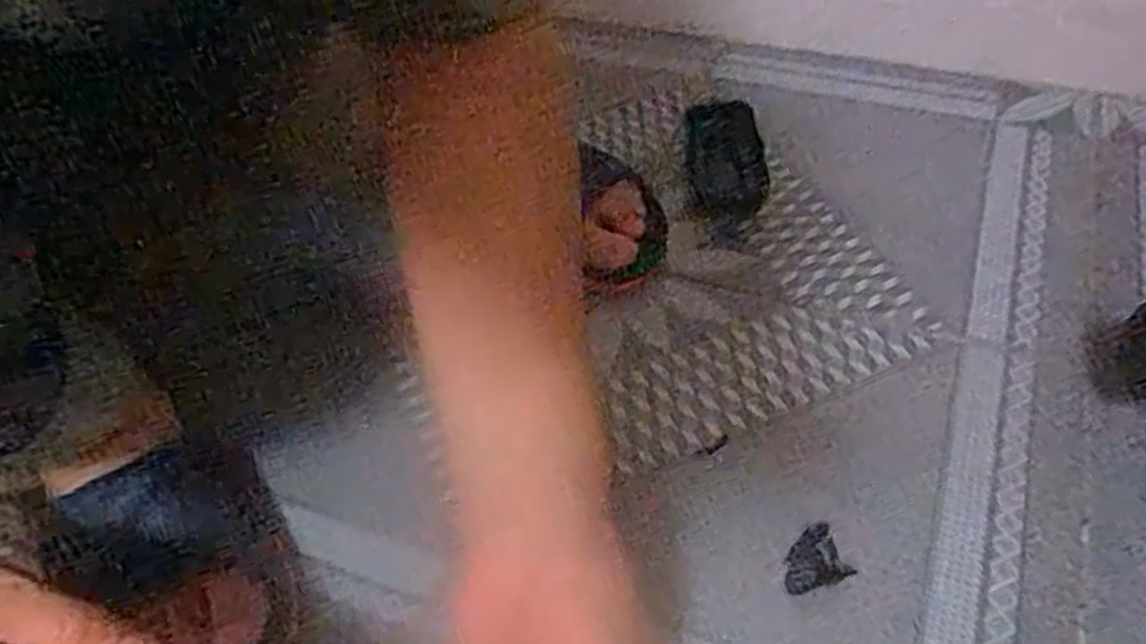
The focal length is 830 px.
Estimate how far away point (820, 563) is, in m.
0.421
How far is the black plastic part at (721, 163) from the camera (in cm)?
62.0
